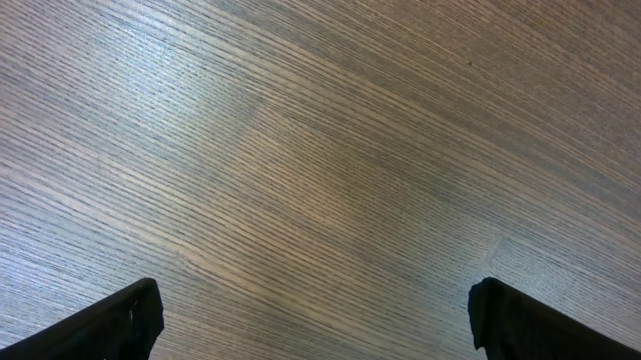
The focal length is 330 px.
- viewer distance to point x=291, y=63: 16.9 centimeters
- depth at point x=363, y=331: 19.3 centimeters
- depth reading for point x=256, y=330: 18.5 centimeters
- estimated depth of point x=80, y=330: 6.5 centimeters
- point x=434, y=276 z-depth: 19.4 centimeters
